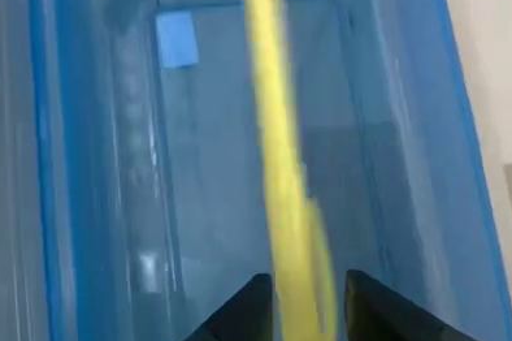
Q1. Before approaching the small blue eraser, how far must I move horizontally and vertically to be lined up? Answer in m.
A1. Slide 0.052 meters left and 0.073 meters up.

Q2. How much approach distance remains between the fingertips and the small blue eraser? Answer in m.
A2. 0.107 meters along the approach axis.

